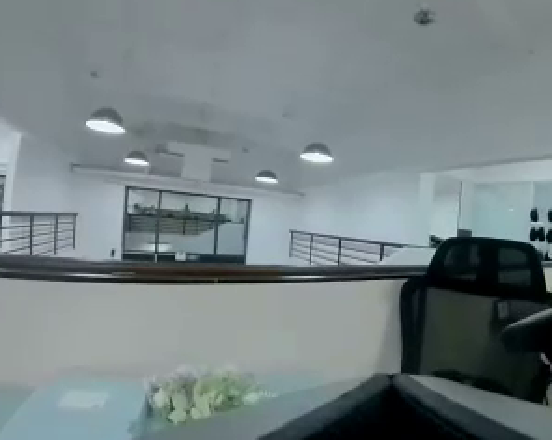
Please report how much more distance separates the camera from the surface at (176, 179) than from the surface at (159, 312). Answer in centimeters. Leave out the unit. 639
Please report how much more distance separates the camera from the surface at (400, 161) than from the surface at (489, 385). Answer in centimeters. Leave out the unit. 338
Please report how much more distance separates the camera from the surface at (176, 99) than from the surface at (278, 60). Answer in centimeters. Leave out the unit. 137
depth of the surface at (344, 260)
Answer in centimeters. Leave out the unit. 539
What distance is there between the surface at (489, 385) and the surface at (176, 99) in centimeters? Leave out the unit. 591
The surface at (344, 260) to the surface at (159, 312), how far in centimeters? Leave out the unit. 505
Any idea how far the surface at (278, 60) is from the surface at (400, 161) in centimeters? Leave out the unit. 232
